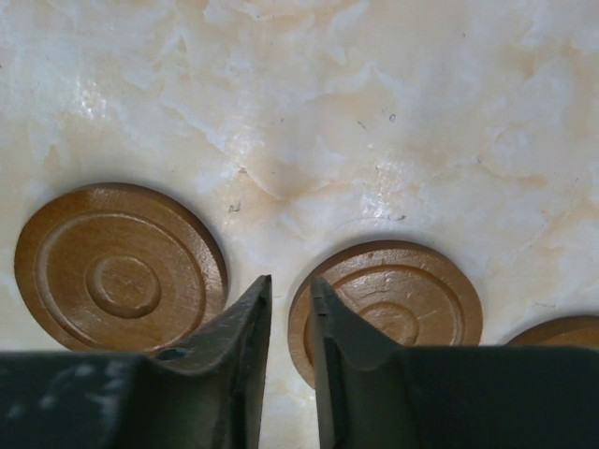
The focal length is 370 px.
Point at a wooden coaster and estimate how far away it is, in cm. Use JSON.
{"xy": [119, 268], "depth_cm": 19.4}
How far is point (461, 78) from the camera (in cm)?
16.6
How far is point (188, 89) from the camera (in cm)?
16.7
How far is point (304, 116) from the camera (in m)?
0.172
